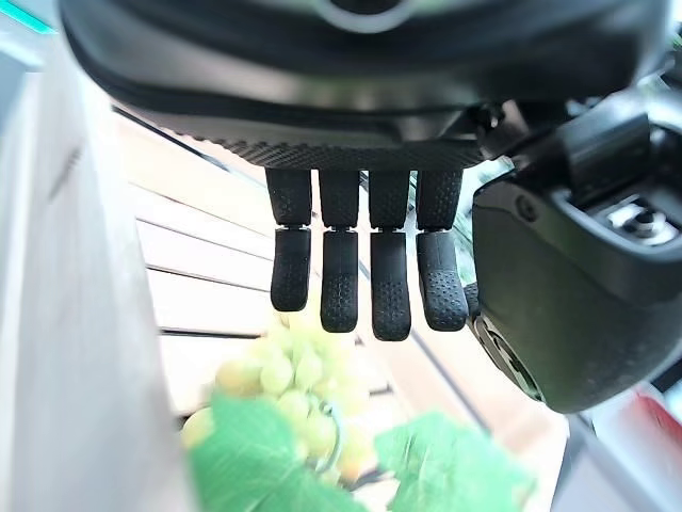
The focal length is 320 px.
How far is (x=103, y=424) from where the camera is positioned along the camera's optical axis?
11.0cm

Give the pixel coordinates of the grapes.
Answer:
(278, 381)

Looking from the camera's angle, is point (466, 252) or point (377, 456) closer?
point (466, 252)

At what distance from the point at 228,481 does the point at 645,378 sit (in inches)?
5.66

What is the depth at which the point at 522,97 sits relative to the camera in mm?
49

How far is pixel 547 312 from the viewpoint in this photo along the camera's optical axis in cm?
6.9

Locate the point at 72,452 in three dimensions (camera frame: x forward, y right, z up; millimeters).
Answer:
(113, -101, -66)

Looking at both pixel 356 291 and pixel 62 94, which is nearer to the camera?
pixel 356 291

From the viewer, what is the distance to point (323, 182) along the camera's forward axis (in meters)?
0.121

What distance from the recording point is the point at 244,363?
21.1cm

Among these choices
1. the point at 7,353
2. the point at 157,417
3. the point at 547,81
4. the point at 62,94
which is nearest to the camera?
the point at 547,81

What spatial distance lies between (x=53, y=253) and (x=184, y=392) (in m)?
0.101

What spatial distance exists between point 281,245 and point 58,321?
107 millimetres

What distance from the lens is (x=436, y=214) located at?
4.77 inches

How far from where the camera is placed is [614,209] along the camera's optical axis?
0.052 m

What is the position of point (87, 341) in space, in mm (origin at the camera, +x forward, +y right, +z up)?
(127, -106, -29)

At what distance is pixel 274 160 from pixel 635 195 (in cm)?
7.1

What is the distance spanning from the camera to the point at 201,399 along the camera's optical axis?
19.3 cm
